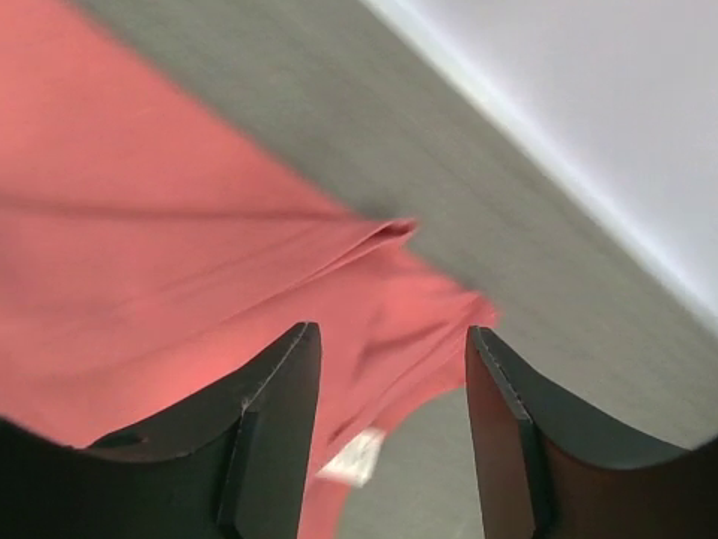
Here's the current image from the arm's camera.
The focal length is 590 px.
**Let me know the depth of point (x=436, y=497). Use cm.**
About 31.5 centimeters

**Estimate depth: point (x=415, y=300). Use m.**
About 0.314 meters

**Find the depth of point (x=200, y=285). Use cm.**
About 27.5 centimeters

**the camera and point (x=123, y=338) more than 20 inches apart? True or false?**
False

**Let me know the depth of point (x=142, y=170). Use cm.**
About 26.7 centimeters

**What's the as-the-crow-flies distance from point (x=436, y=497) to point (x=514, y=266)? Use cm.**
About 13.7 centimeters

